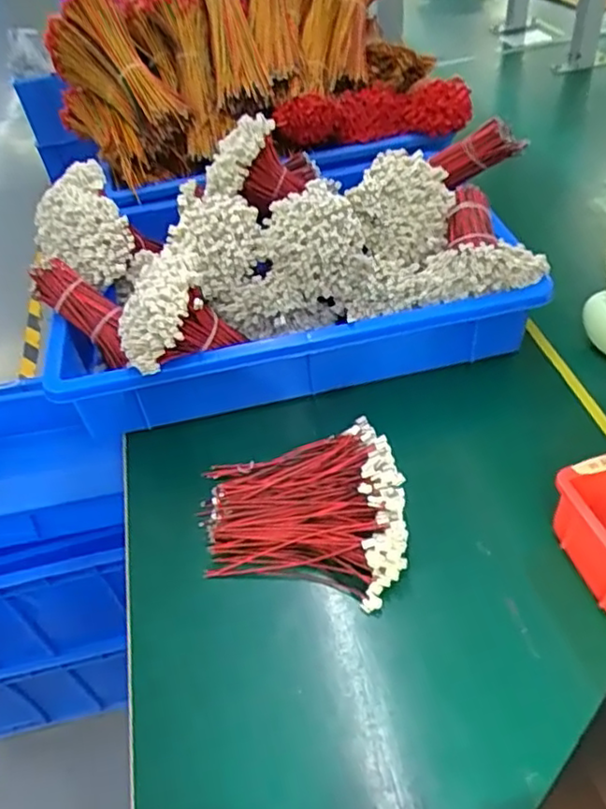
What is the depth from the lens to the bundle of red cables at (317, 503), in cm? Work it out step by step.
Edges: (200, 515), (404, 515)
Real size across the view ~ 15.0 cm
Size in the image = 404 - 200 = 204 px
Focal length ~ 640 px
Distance = focal length * real size / size in the image = 640 * 15.0 / 204 = 47.1 cm
